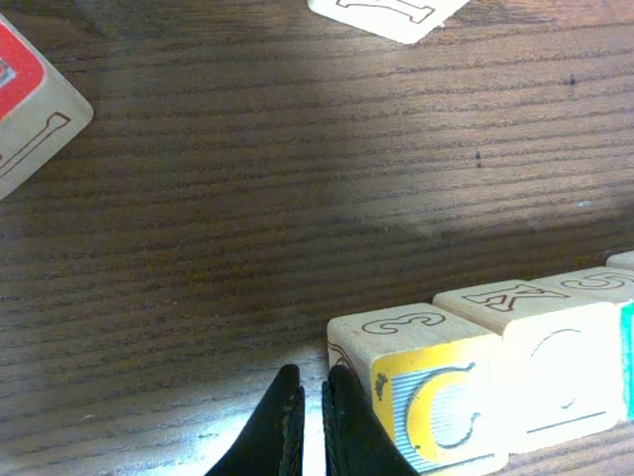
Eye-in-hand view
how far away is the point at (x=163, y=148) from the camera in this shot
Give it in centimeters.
9.7 centimeters
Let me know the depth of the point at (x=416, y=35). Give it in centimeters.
10.5 centimeters
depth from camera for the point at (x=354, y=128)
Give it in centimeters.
10.9 centimeters
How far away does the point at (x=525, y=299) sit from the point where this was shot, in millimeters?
106 millimeters
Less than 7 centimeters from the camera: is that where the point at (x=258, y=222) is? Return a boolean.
false
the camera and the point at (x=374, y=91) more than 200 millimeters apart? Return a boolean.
false
